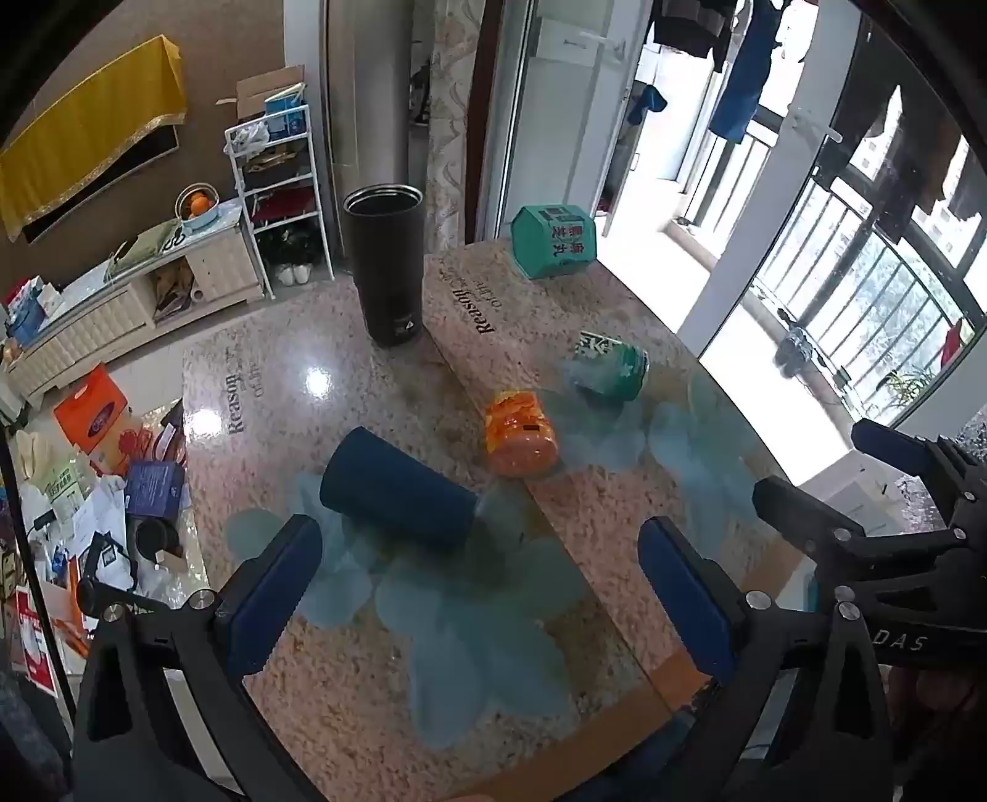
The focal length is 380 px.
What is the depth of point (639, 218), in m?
2.003
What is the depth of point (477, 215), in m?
1.630
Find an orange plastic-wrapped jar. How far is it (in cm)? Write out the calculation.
Pixel: (522, 446)
Edges: (512, 391), (526, 476)
Apparent size = √((526 - 512)² + (476 - 391)²) = 86 px
Physical size ≈ 8.1 cm
Distance = focal length · physical size / apparent size = 380 · 8.1 / 86 = 35.8 cm
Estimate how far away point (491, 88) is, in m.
1.113
